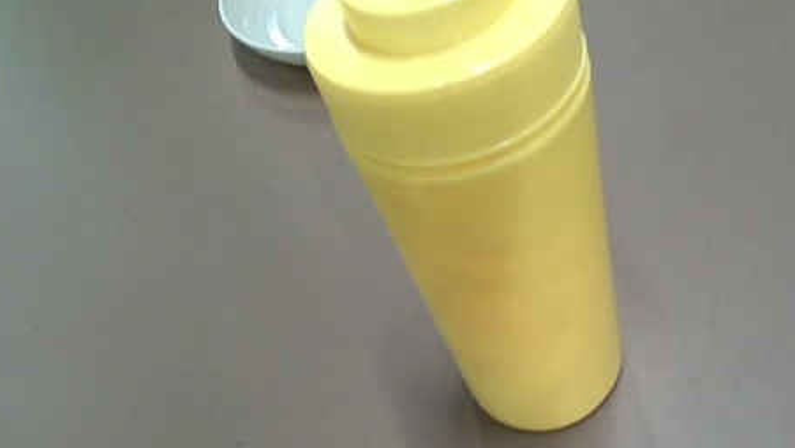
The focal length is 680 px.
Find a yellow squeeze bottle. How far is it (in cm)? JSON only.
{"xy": [448, 55], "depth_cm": 13.0}
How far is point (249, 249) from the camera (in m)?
0.352
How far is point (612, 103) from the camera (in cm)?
34.9
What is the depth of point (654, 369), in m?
0.267
